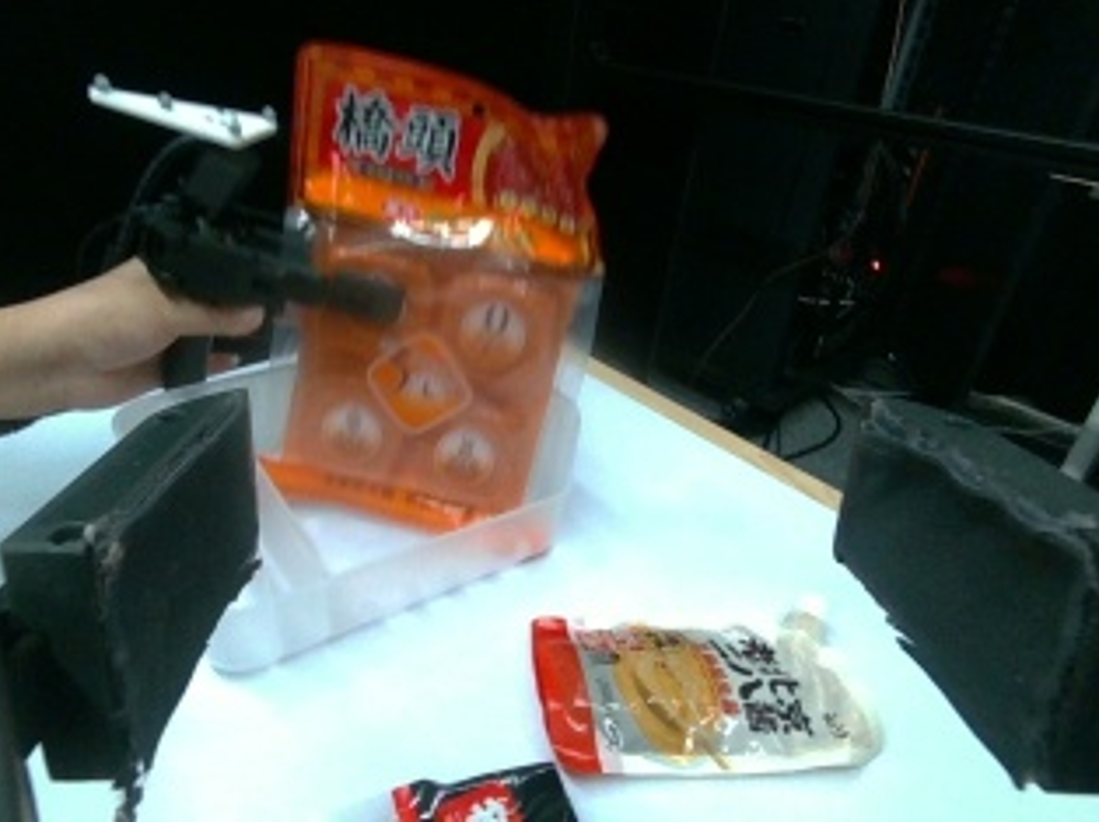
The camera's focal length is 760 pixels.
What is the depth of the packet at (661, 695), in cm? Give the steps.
Actual span ~ 15.6 cm
Edges: (541, 697), (856, 693)
Span in pixels = sqrt((856 - 541)**2 + (697 - 693)**2) = 315 px
Depth = focal length * actual span / span in pixels = 760 * 15.6 / 315 = 37.6 cm
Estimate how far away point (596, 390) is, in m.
0.65
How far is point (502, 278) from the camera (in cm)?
40.6
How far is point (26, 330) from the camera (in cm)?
37.7
